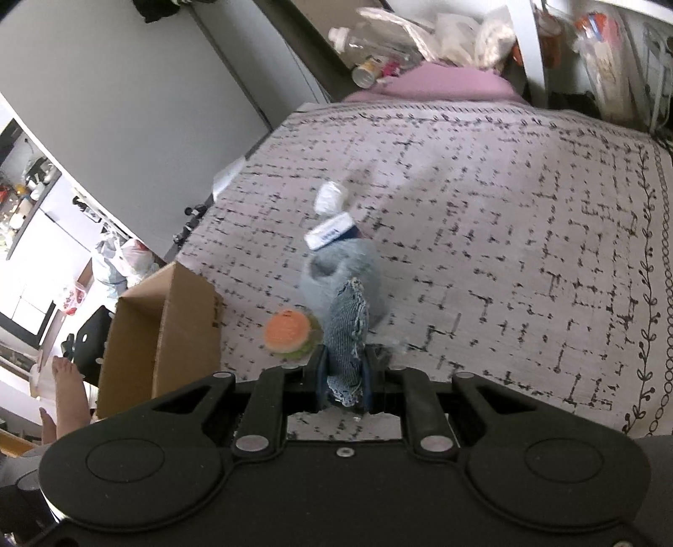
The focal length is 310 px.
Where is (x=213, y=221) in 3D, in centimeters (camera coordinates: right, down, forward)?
(-23.4, -9.9, 51.9)

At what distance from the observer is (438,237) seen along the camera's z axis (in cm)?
31.8

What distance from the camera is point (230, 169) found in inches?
53.11

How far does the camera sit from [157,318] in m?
0.430

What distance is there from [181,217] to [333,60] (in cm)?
107.9

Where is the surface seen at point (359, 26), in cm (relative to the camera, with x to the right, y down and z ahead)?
(3.1, -57.2, 54.8)

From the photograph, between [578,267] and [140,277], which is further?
[140,277]

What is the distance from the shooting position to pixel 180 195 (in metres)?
1.310

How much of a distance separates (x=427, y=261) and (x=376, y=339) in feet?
0.311

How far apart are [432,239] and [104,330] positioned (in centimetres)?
131.7

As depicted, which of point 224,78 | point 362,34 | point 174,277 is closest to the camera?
point 174,277

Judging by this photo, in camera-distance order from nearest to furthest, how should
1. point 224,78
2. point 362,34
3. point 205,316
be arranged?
point 205,316 < point 362,34 < point 224,78

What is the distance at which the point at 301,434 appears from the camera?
0.265 metres

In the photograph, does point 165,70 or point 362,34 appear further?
point 165,70

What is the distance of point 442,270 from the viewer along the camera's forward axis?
29.3cm

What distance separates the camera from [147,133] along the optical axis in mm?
1077

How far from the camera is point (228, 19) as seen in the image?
3.139 ft

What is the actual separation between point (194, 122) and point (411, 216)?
136.3 cm

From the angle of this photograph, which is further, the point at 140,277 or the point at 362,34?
the point at 140,277

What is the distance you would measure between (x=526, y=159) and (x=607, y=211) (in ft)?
0.395

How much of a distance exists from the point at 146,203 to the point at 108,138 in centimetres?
36.3

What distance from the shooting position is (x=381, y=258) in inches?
13.38

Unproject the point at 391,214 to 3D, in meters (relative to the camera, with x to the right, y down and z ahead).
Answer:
(0.055, -0.075, 0.366)
